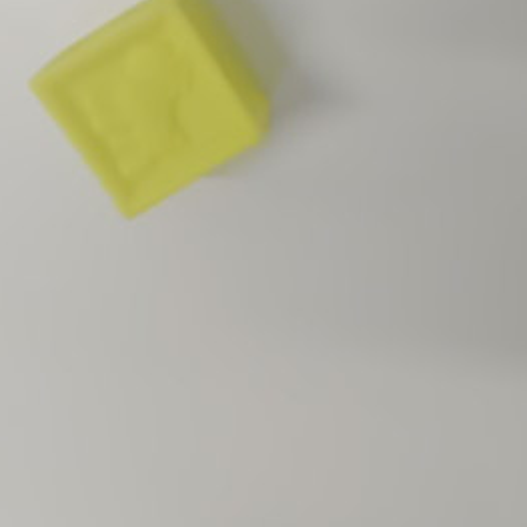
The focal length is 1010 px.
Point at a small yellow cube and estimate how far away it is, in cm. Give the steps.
Pixel: (157, 97)
Endpoints: (76, 146), (238, 49)
Span in pixels = √((238 − 76)² + (146 − 49)²) = 189 px
Physical span ≈ 6.4 cm
Distance = focal length × physical span / span in pixels = 1010 × 6.4 / 189 = 34.2 cm
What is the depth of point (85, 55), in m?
0.315
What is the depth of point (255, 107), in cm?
33.4
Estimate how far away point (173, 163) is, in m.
0.326
